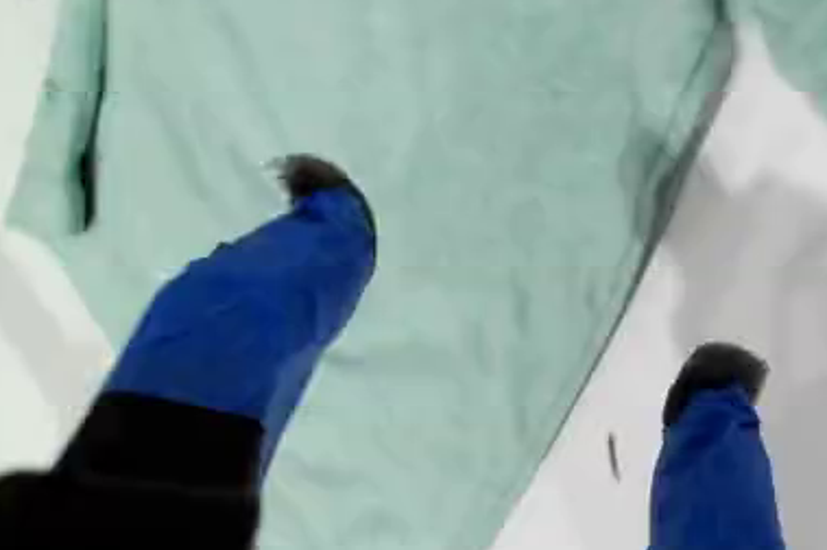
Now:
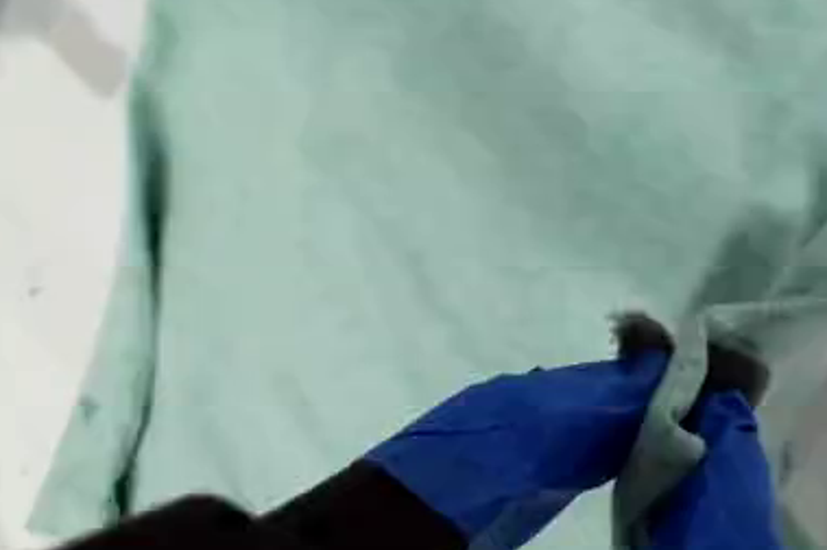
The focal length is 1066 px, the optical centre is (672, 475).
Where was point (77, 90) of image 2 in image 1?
out of view
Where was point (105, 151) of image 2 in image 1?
out of view
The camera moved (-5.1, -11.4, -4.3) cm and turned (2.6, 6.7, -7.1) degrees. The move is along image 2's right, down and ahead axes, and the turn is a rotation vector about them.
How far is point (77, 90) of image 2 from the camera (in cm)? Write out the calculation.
In image 1: out of view, so can't triangulate
Estimated depth ≈ 42.8 cm
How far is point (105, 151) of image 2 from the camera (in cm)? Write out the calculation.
In image 1: out of view, so can't triangulate
Estimated depth ≈ 42.2 cm
